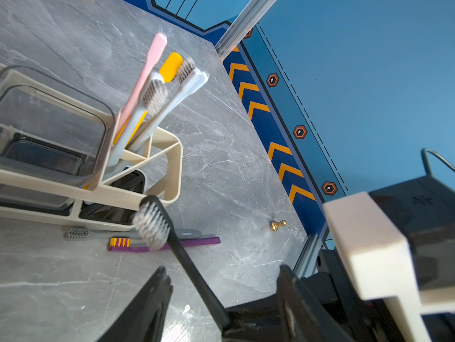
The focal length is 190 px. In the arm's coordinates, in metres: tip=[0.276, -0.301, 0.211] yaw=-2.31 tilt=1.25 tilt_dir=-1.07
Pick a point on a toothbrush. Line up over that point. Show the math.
Toothbrush: at (159, 43)
Spot straight below the gripper: (98, 300)
Gap right in the image ≈ -0.065 m, after correcting for the viewing angle (in raw pixels, the point is right of the landing spot)
Gap up in the image ≈ 0.148 m
Image right, in the arm's axes = (cos(yaw), sin(yaw)) = (cos(-2.31), sin(-2.31)) = (-0.674, -0.739)
Image up, in the arm's axes = (-sin(yaw), cos(yaw)) = (0.739, -0.674)
Move = gap right × image right + gap up × image up = -0.065 × (-0.674, -0.739) + 0.148 × (0.739, -0.674) = (0.153, -0.052) m
Goal = tip + move = (0.276, -0.301) + (0.153, -0.052) = (0.429, -0.353) m
Distance to move = √(0.153² + (-0.052)²) = 0.162 m
Lined up already (within 0.02 m)? 0.162 ≥ 0.02, so no
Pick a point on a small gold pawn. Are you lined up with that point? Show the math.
Small gold pawn: at (275, 224)
Spot straight below the gripper: (98, 300)
Gap right in the image ≈ 0.353 m
Gap up in the image ≈ 0.169 m
Image right, in the arm's axes = (cos(yaw), sin(yaw)) = (cos(-2.31), sin(-2.31)) = (-0.674, -0.739)
Image up, in the arm's axes = (-sin(yaw), cos(yaw)) = (0.739, -0.674)
Move = gap right × image right + gap up × image up = 0.353 × (-0.674, -0.739) + 0.169 × (0.739, -0.674) = (-0.113, -0.375) m
Goal = tip + move = (0.276, -0.301) + (-0.113, -0.375) = (0.163, -0.676) m
Distance to move = √((-0.113)² + (-0.375)²) = 0.392 m
Lined up (within 0.02 m)? 0.392 ≥ 0.02, so no
